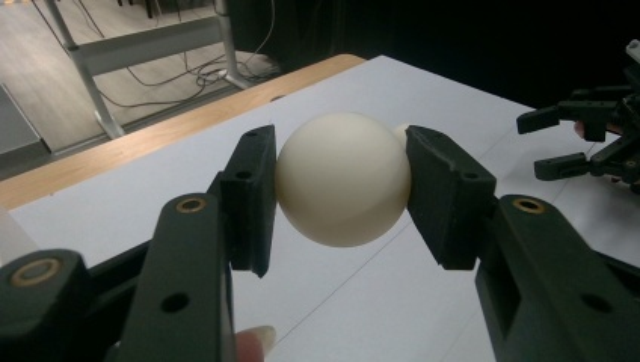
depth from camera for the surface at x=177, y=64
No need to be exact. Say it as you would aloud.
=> Two hundred thirty-two centimetres
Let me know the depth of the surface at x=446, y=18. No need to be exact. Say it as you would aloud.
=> One hundred twenty-three centimetres
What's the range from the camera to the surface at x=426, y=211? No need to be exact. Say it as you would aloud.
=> Ten centimetres
